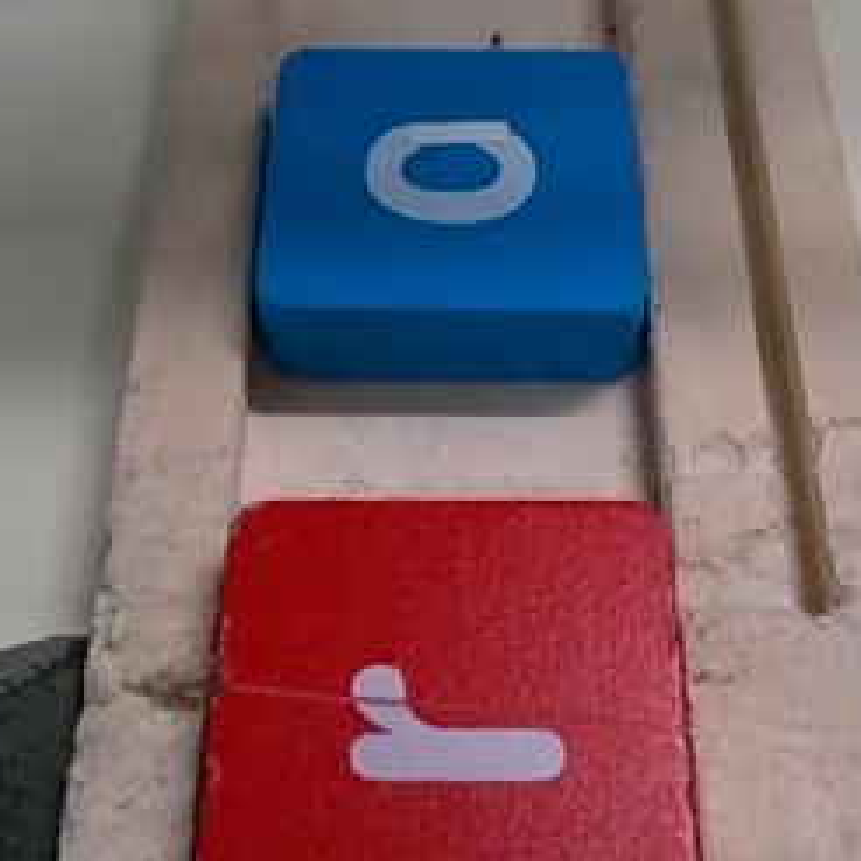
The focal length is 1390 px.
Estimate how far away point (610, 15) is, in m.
0.146
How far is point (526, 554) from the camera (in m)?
0.097
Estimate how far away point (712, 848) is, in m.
0.092
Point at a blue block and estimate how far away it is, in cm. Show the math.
Position in the image: (453, 190)
Endpoints: (264, 215), (642, 215)
Apparent size = 642 − 264 = 378 px
Actual size ≈ 3.2 cm
Depth = focal length × actual size / apparent size = 1390 × 3.2 / 378 = 11.8 cm
